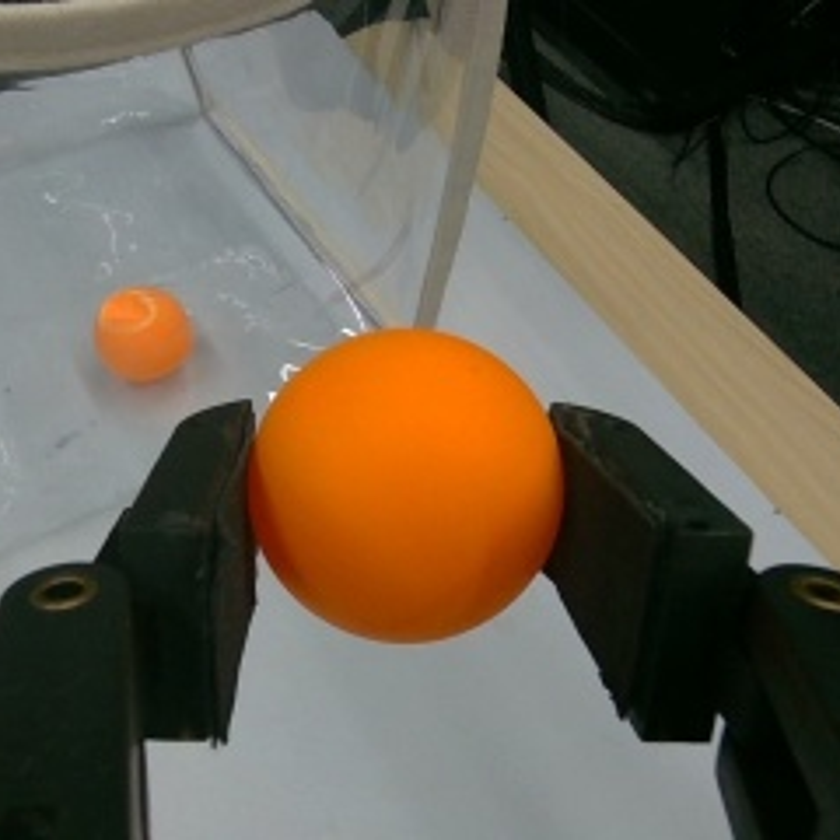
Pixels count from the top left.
Along the camera's viewing axis, the orange ball at pixel x=141, y=334 is 30.5 cm out.
To fit around the orange ball at pixel x=141, y=334, the fingers should spread 3.8 cm.
